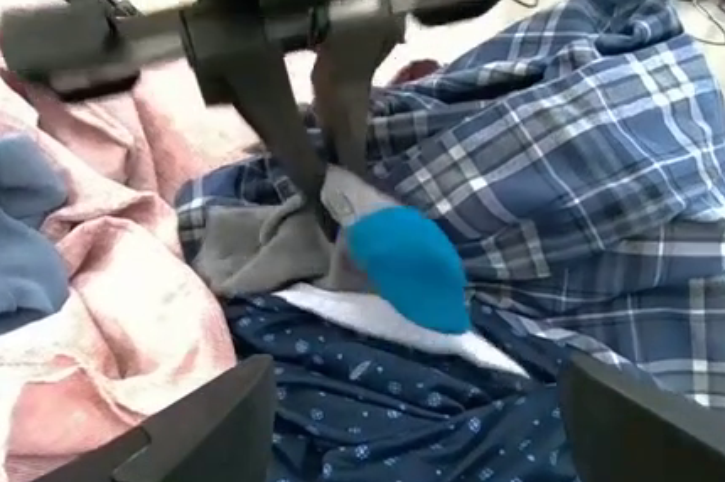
### Is the robot's tool lined up with the navy dotted garment seen at <418, 445>, allowing 2 cm of error? Return a boolean.
False

### How far away does the navy dotted garment seen at <418, 445> sit from the point where this was shot, in centimeters? Reply in plain English.
The depth of the navy dotted garment seen at <418, 445> is 18.8 cm.

